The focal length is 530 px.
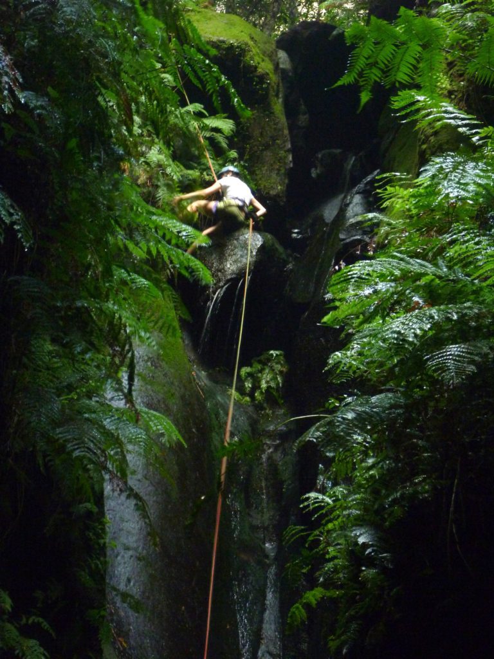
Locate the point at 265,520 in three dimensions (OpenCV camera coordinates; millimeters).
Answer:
(249, 2506, 6930)

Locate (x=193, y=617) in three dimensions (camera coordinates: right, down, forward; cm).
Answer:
(-42, 230, 421)

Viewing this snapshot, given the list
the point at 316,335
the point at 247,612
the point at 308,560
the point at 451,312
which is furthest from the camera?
the point at 316,335

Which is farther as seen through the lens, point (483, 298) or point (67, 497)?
point (483, 298)

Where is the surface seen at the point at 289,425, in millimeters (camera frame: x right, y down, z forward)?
(674, 1504, 8305)

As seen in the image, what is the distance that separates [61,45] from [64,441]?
62.0 inches

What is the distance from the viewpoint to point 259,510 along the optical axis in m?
7.01

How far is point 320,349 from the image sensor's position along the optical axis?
299 inches

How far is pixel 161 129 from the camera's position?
289 cm

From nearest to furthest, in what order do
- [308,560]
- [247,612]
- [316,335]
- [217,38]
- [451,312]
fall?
[451,312], [308,560], [247,612], [316,335], [217,38]

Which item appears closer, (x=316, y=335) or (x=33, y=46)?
(x=33, y=46)

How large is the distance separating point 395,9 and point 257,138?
4576mm

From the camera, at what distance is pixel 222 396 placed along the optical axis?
7.95m

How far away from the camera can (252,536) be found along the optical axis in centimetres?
651

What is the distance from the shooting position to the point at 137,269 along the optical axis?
9.52 ft

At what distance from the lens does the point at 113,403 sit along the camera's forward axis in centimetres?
416

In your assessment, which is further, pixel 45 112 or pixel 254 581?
pixel 254 581

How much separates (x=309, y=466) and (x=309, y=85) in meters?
9.46

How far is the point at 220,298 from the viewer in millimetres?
8719

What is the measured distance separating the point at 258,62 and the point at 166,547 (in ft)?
32.0

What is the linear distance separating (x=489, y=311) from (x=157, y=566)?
2.96m

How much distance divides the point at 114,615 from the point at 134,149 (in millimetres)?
2852

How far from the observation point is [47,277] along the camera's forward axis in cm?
223
